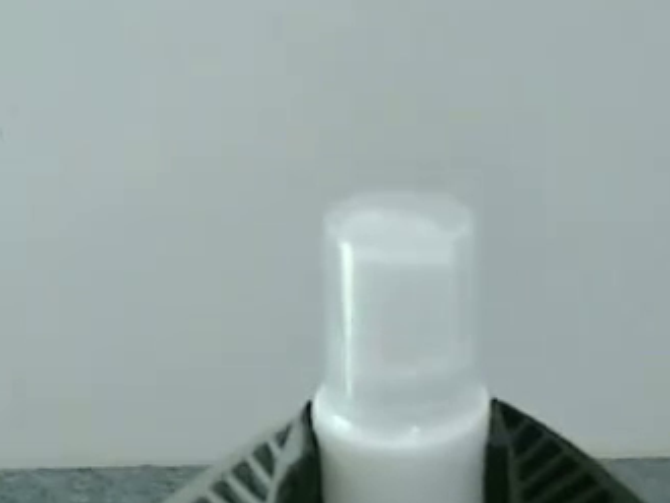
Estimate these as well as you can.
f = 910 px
Which is at a greater distance from the camera, the surface at x=283, y=35 or the surface at x=577, y=321?
A: the surface at x=577, y=321
B: the surface at x=283, y=35
Answer:
A
What distance separates the surface at x=443, y=17 from the camera?
A: 23 inches
B: 3 inches
C: 12 inches
D: 6 inches
Answer:
A
How far away from the viewer does the surface at x=128, y=234 sit?
A: 46 inches
B: 6 inches
C: 12 inches
D: 24 inches
Answer:
D
Work out how far the surface at x=585, y=88 is from the camera's viewpoint.
A: 49 inches
B: 12 inches
C: 24 inches
D: 98 inches
Answer:
C
What depth does the camera see the surface at x=163, y=374 at?
A: 25 inches
B: 14 inches
C: 46 inches
Answer:
A
